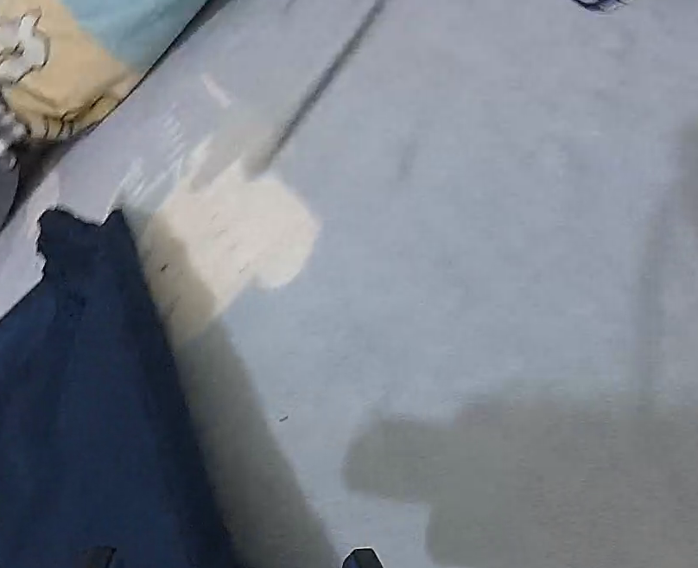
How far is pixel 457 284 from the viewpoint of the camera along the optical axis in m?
0.192

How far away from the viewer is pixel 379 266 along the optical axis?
0.213 m

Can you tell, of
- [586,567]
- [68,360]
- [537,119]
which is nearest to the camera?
[586,567]

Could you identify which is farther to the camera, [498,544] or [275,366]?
[275,366]

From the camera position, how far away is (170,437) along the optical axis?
0.631 feet

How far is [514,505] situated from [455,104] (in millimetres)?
169

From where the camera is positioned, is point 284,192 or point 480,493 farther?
point 284,192

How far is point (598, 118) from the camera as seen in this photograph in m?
0.192

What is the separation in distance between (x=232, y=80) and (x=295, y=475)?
267 mm

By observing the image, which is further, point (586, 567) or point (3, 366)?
point (3, 366)

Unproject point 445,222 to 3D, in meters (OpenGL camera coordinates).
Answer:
(0.038, 0.025, -0.207)

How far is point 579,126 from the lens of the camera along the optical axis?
195 mm

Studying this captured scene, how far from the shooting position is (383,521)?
164mm

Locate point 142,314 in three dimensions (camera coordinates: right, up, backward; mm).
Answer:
(-98, -13, -242)

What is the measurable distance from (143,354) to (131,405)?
2.5 centimetres

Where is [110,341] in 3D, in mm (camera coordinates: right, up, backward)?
(-111, -24, -230)

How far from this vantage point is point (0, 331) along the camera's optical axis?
1.049 ft

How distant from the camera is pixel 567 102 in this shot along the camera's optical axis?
0.665 feet

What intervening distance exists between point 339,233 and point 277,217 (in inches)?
1.57

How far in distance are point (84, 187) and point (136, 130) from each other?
0.069 m

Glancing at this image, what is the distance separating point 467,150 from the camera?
0.711ft

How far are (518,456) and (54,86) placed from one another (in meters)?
0.462

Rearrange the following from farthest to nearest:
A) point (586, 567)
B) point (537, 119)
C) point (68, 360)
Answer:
point (68, 360), point (537, 119), point (586, 567)
